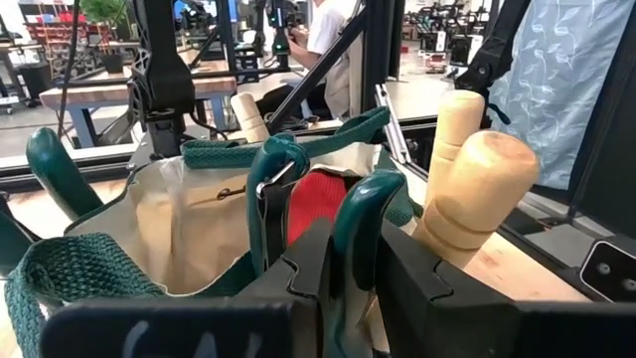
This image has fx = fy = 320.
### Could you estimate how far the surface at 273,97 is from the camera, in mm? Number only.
1873

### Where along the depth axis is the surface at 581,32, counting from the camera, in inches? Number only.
63.3

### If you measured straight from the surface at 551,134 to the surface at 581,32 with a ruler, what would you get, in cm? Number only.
53.6

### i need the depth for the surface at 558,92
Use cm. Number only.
175.5

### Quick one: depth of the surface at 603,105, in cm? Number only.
160.9

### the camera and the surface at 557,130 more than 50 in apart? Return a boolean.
True

